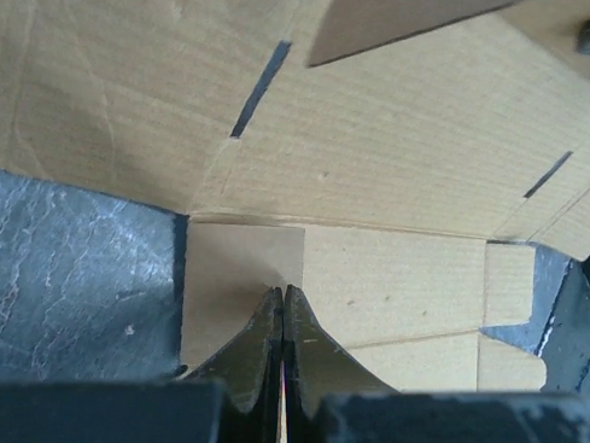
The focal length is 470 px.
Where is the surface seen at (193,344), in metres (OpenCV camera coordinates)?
(-0.032, 0.039, 0.148)

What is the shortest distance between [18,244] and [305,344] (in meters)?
0.081

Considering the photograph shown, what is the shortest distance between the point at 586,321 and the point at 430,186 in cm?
22.5

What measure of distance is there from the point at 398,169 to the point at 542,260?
173 mm

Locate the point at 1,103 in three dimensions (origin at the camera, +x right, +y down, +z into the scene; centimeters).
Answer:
(-7.2, -2.9, 11.5)

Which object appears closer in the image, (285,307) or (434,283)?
(285,307)

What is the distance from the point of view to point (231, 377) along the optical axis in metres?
0.080

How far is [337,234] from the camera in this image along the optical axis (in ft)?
0.609

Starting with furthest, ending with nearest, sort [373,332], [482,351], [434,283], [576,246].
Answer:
[576,246] → [482,351] → [434,283] → [373,332]

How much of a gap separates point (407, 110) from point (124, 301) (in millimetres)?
115

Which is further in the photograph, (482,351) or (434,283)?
(482,351)

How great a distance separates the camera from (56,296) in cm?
12.6

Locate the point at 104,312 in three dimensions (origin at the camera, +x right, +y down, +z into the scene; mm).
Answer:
(-55, 26, 134)

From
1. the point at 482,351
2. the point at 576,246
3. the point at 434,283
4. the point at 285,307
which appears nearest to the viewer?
the point at 285,307

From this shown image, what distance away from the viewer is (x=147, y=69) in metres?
0.125

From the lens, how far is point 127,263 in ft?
0.456

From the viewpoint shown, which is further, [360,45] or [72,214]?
[72,214]

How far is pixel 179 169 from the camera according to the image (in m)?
0.142

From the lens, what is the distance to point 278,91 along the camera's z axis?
144 mm

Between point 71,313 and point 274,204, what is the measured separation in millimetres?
74

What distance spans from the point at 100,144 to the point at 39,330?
0.172 feet

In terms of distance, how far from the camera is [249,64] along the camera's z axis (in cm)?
13.6

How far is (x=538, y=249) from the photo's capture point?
0.302 m
